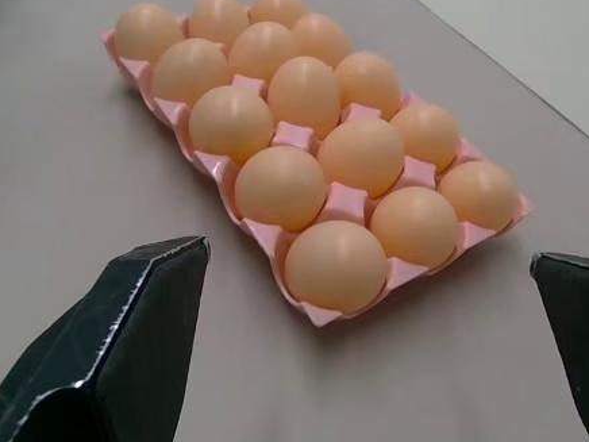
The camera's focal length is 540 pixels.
Quick one: is the egg at column 337, row 265 under 3.3 inches wide?
Answer:
Yes
